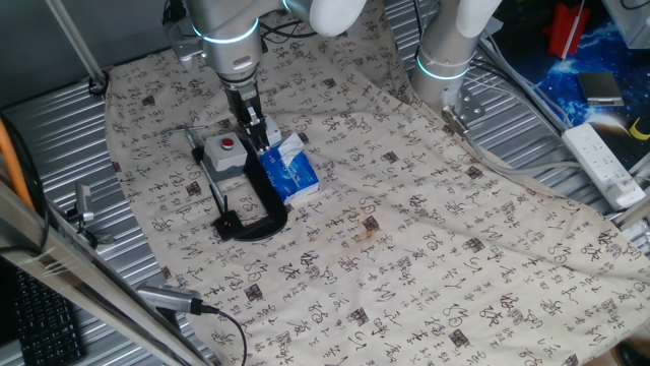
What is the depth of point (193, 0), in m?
0.642
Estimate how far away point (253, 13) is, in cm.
69.6
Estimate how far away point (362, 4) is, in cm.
67.0
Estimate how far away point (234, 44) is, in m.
0.711
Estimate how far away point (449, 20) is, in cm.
96.3
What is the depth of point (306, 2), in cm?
63.9
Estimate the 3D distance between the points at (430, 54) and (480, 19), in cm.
14.1
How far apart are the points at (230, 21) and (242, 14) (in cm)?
2.0
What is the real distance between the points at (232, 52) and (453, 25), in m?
0.491
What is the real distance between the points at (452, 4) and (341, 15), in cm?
37.1
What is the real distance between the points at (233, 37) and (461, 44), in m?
0.534
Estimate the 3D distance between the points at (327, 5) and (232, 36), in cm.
15.7
